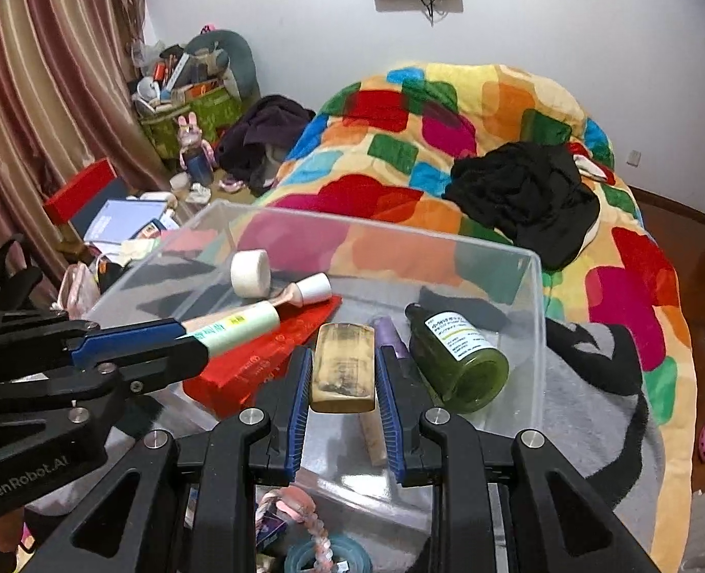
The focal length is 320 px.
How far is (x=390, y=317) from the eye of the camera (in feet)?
0.78

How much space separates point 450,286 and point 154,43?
234.1cm

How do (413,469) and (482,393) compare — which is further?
(482,393)

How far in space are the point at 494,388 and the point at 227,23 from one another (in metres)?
2.03

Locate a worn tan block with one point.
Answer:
(344, 368)

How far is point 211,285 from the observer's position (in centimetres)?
26.2

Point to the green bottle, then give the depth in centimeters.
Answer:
[458, 356], 14.9 centimeters

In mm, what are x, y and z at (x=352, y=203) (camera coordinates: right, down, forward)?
(0, -124, 462)

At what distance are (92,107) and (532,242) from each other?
6.452 ft

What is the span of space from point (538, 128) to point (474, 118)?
6.42 inches

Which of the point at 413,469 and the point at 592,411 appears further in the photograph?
the point at 592,411

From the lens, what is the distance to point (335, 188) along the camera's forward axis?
1.606 ft

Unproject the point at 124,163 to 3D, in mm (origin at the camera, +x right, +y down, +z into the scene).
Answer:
(-1278, -686, 1339)

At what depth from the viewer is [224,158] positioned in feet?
2.85

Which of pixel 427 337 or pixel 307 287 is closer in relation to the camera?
pixel 427 337

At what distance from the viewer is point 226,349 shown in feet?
0.53

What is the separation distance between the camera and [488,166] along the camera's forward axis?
1.850ft

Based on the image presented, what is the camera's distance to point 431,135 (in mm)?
633

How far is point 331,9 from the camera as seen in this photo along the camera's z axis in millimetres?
1111
